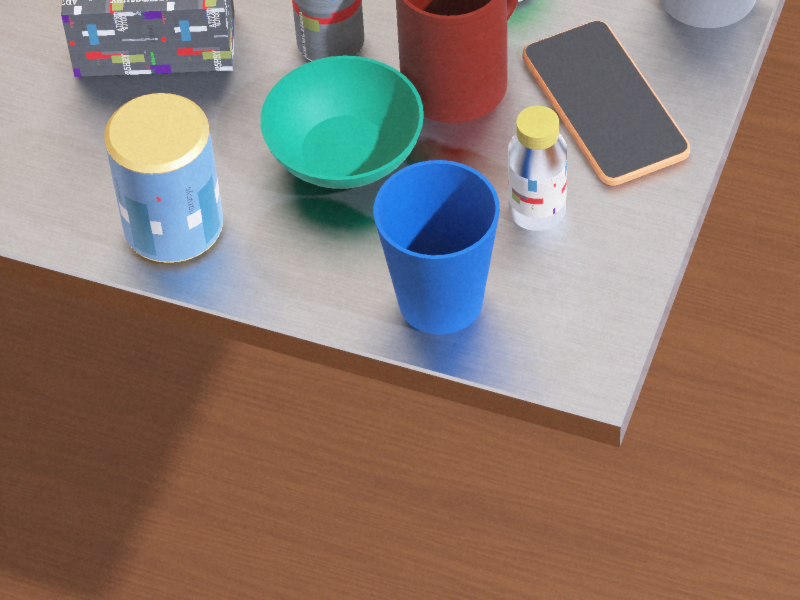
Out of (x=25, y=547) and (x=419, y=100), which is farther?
(x=25, y=547)

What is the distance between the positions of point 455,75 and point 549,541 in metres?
0.711

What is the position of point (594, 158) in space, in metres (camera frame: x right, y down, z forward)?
(0.144, -0.105, 1.845)

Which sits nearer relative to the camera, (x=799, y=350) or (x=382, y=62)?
(x=382, y=62)

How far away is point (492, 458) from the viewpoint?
2.477 meters

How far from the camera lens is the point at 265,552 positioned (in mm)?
2423

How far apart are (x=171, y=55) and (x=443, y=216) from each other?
0.284m

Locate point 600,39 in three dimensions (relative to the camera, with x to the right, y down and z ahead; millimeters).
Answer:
(155, -201, 1916)

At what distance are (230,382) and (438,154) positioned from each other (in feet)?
2.415

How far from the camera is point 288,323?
5.828 ft

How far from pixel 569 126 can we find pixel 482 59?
0.287 ft

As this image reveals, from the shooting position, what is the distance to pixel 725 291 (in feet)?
8.493

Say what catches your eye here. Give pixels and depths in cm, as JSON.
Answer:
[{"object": "can", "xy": [164, 177], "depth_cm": 173.1}, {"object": "cup", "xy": [438, 225], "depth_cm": 176.6}]

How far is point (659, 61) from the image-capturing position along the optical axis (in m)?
1.911

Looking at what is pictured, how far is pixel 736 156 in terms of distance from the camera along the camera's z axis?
269.6 cm

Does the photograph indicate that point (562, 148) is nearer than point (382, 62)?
Yes

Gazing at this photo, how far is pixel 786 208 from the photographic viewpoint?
8.697ft

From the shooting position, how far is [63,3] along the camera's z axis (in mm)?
1875
